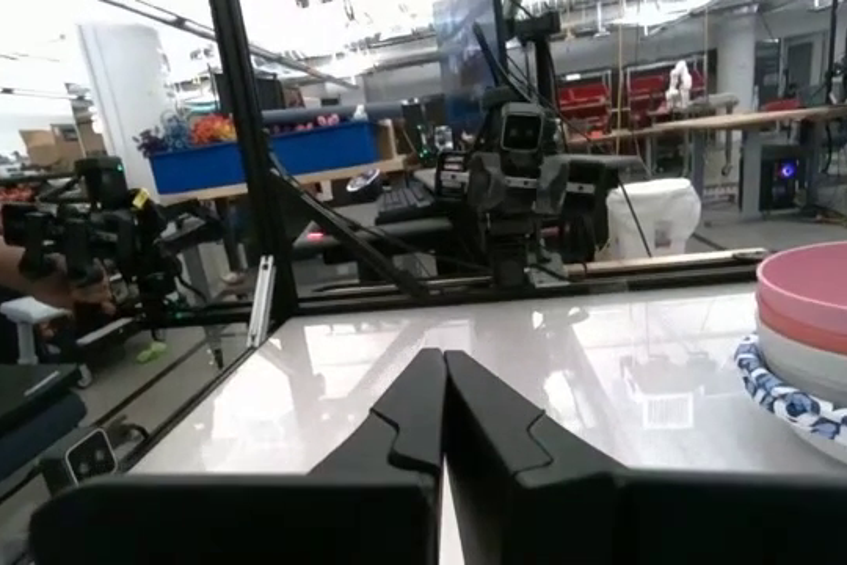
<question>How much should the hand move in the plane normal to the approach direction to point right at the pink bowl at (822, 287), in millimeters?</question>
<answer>334 mm right; 85 mm down</answer>
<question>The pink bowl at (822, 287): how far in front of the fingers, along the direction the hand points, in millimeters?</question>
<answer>282 mm</answer>
